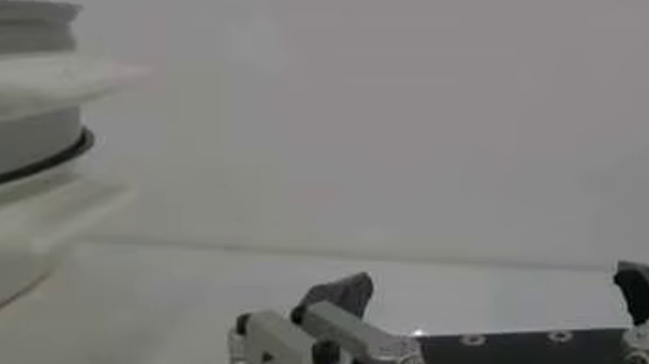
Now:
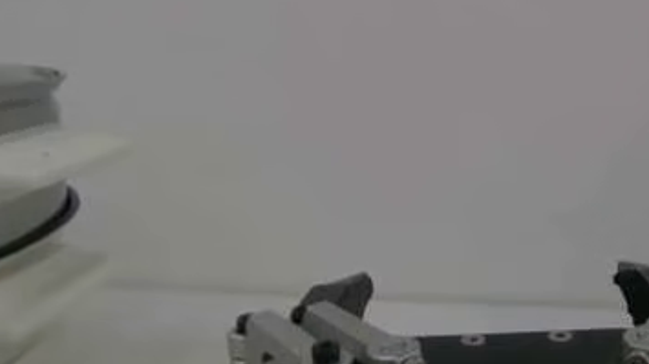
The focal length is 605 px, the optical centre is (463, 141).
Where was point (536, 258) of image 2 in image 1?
[548, 222]
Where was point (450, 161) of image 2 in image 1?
[464, 121]
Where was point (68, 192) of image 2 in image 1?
[83, 130]
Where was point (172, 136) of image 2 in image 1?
[182, 91]
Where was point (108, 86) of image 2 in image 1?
[118, 39]
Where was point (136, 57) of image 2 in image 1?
[146, 10]
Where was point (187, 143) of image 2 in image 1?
[197, 99]
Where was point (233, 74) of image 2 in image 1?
[245, 28]
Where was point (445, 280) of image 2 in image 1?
[455, 243]
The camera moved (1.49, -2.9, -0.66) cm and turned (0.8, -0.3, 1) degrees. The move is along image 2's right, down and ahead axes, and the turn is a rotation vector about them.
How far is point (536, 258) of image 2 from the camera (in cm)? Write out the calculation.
In image 1: (548, 222)
Lens distortion: small
Without the rotation = (548, 222) rotated by (-0.8, 0.3, -1) degrees = (553, 229)
Parallax in y = 229 - 258 = -29 px
Pixels from centre = 229 - 141 = 88 px
Depth = (focal length · move down - pixels from centre · move ahead) / parallax = (605 · (-2.9) - 88 · (-0.66)) / (-29) = (-1754.5 - (-58.08)) / (-29) = -1696.42 / (-29) = 58.5 cm
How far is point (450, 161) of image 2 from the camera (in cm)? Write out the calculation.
In image 1: (464, 121)
Lens distortion: small
Without the rotation = (464, 121) rotated by (-0.8, 0.3, -1) degrees = (467, 129)
Parallax in y = 129 - 161 = -32 px
Pixels from centre = 129 - 141 = -12 px
Depth = (focal length · move down - pixels from centre · move ahead) / parallax = (605 · (-2.9) - (-12) · (-0.66)) / (-32) = (-1754.5 - 7.92) / (-32) = -1762.42 / (-32) = 55.1 cm
